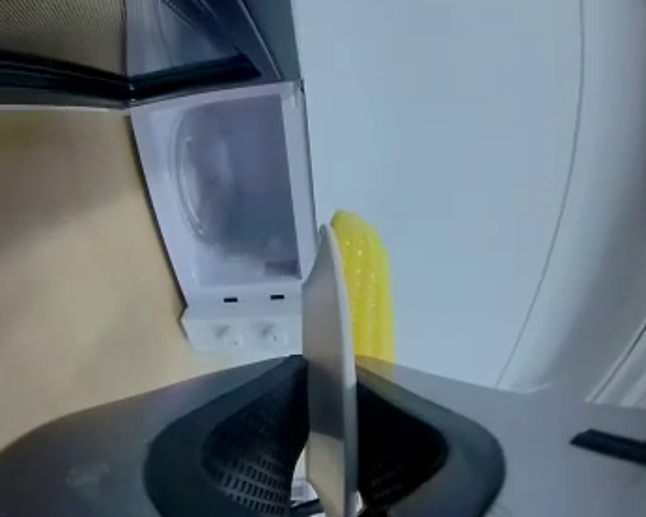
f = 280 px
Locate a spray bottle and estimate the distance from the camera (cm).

Spray bottle not found

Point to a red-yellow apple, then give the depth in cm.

No red-yellow apple in view

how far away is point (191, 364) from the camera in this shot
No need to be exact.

Around 46cm

